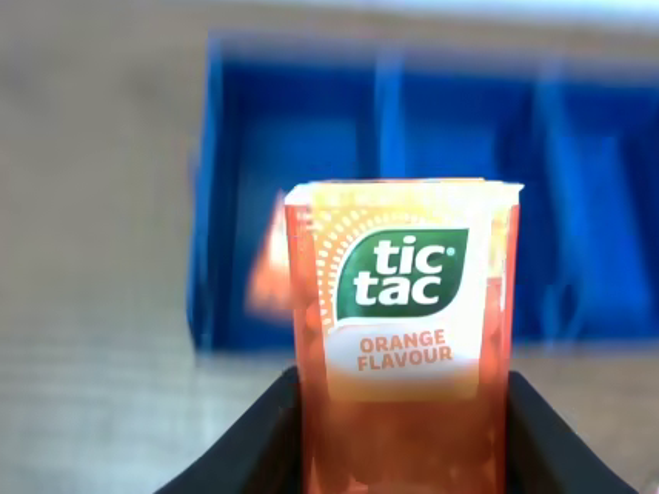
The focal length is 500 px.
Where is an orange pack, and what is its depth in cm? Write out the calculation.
Location: (399, 242)
Endpoints: (296, 337), (510, 337)
Apparent span = 510 - 296 = 214 px
Physical span ≈ 3.3 cm
Distance from the camera = focal length × physical span / apparent span = 500 × 3.3 / 214 = 7.7 cm
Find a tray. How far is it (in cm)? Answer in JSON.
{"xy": [334, 110], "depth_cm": 32.6}
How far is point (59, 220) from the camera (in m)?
0.300
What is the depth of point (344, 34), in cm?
38.2
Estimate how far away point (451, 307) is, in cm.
7.6
